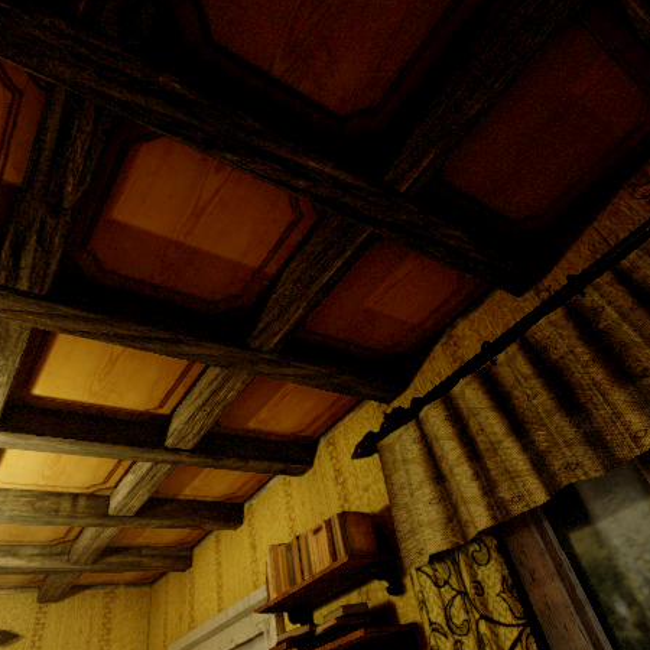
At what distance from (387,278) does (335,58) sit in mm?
889

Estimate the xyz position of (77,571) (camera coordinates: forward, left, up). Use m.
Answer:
(3.35, 1.73, -1.70)

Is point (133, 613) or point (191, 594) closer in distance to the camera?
point (191, 594)

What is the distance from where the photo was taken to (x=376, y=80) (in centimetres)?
123

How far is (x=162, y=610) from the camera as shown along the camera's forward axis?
13.0 ft

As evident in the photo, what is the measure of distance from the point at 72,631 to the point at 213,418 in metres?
2.90

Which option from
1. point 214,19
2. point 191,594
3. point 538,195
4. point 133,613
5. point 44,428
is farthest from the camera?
point 133,613

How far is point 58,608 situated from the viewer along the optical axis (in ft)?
12.5

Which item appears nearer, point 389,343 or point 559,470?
point 559,470

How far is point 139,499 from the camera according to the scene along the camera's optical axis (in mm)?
2693

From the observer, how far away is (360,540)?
2.09 metres

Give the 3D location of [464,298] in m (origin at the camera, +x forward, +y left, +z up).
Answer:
(2.05, -0.61, 0.13)

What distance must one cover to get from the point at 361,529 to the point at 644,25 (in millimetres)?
2051

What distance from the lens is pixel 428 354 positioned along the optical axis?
7.37 feet

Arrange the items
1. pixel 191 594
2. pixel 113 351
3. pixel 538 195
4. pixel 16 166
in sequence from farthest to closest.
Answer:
pixel 191 594, pixel 113 351, pixel 538 195, pixel 16 166

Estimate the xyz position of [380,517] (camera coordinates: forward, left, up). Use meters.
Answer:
(2.26, -0.26, -0.89)

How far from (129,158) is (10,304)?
61 cm

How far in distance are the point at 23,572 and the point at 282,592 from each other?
2.01 m

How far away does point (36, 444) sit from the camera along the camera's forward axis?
2047 mm

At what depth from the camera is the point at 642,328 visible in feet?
4.38

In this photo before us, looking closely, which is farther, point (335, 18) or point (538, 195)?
point (538, 195)

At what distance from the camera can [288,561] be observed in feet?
7.75

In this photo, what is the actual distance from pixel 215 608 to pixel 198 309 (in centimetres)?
248
